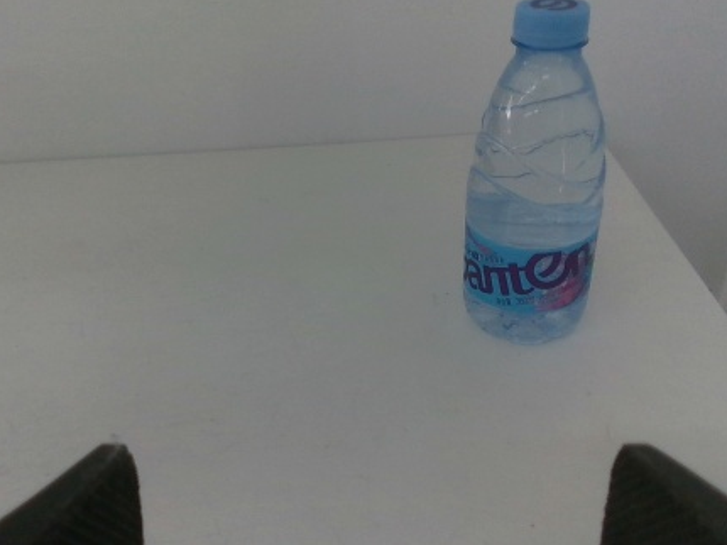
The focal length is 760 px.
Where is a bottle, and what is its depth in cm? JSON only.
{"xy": [536, 180], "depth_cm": 35.9}
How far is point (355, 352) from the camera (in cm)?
40.9
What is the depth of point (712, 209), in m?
0.685
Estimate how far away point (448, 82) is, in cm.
61.3
